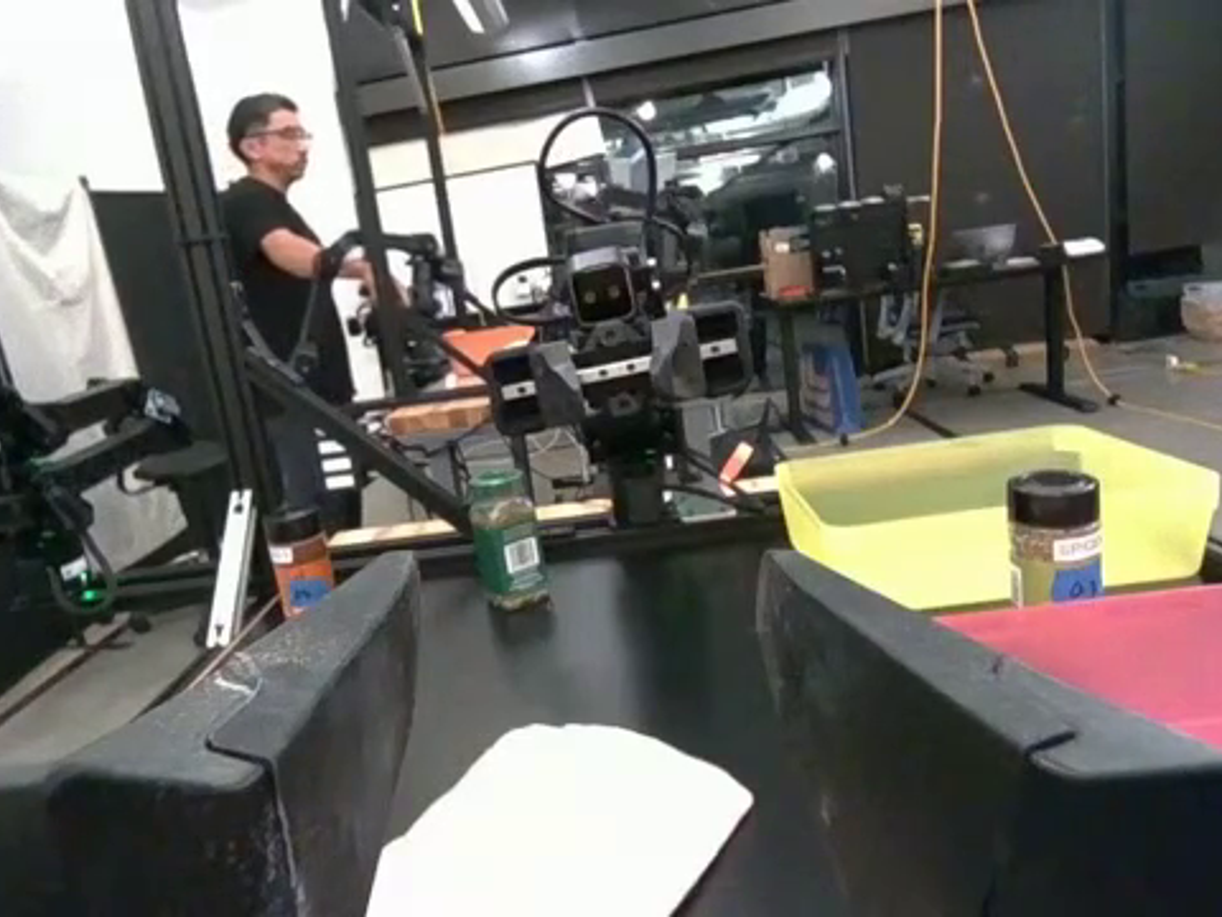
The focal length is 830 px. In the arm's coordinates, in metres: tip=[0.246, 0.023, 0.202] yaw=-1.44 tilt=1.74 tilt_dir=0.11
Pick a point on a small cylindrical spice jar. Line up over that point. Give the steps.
Small cylindrical spice jar: pixel (1052, 497)
Going straight down, the gripper lands: below the picture
Offset right in the picture ≈ 0.257 m
Offset up in the picture ≈ 0.327 m
Picture right, in the arm's axes = (cos(yaw), sin(yaw)) = (cos(-1.44), sin(-1.44)) = (0.130, -0.991)
Picture up, in the arm's axes = (-sin(yaw), cos(yaw)) = (0.991, 0.130)
Move = offset right * picture right + offset up * picture up = 0.257 * (0.130, -0.991) + 0.327 * (0.991, 0.130) = (0.357, -0.212) m
Goal = tip + move = (0.246, 0.023) + (0.357, -0.212) = (0.603, -0.189) m
Length of the move = sqrt(0.357^2 + (-0.212)^2) = 0.415 m
Lined up already (within 0.02 m)? 0.415 >= 0.02, so no
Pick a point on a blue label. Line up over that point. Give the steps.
Blue label: pixel (1075, 574)
Going straight down, the gripper lands: below the picture
Offset right in the picture ≈ 0.265 m
Offset up in the picture ≈ 0.322 m
Picture right, in the arm's axes = (cos(yaw), sin(yaw)) = (cos(-1.44), sin(-1.44)) = (0.130, -0.991)
Picture up, in the arm's axes = (-sin(yaw), cos(yaw)) = (0.991, 0.130)
Move = offset right * picture right + offset up * picture up = 0.265 * (0.130, -0.991) + 0.322 * (0.991, 0.130) = (0.354, -0.221) m
Goal = tip + move = (0.246, 0.023) + (0.354, -0.221) = (0.600, -0.198) m
Length of the move = sqrt(0.354^2 + (-0.221)^2) = 0.417 m
Lined up already (within 0.02 m)? 0.417 >= 0.02, so no
